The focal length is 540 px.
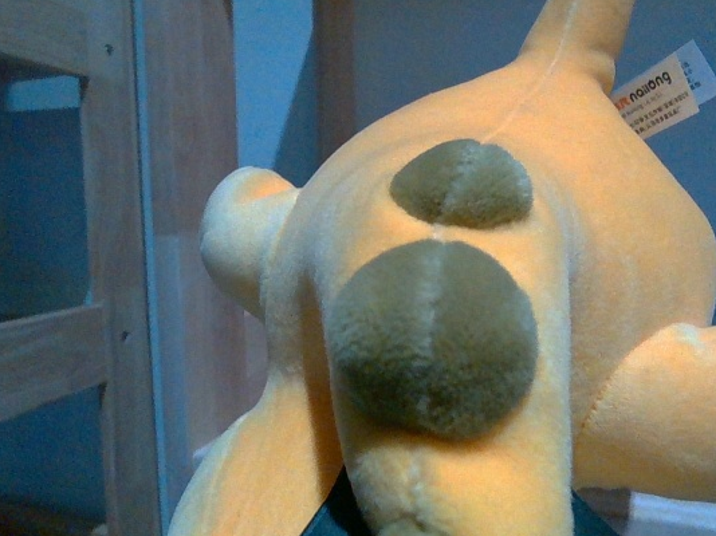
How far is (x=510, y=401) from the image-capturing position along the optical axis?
64 mm

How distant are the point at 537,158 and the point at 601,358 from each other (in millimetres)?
44

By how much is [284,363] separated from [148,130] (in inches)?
8.77

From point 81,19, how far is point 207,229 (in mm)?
462

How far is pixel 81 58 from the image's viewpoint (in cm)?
51.2

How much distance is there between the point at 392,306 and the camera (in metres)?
0.063

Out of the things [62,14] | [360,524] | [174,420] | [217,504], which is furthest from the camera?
[62,14]

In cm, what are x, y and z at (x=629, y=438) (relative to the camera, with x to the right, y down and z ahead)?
(5.6, 3.6, 10.8)

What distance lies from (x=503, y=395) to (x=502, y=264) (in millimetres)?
17

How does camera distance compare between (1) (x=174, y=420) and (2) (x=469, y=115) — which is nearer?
(2) (x=469, y=115)

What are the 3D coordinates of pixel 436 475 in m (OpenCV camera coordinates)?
(0.009, 0.023, 0.059)

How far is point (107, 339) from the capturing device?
55.2 centimetres

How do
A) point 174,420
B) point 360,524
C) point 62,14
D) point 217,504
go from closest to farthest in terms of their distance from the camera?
point 360,524, point 217,504, point 174,420, point 62,14

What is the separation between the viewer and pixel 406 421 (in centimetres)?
6.3

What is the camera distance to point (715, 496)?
0.109 m

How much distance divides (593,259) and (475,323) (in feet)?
0.181

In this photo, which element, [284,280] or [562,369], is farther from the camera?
[284,280]

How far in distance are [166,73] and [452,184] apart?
0.259 metres

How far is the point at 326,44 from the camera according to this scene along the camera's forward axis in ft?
1.786

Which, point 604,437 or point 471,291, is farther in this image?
point 604,437

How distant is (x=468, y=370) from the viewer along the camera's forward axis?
0.205ft

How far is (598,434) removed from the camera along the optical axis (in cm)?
11.0

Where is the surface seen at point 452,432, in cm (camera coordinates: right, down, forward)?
(1.1, 1.9, 6.2)
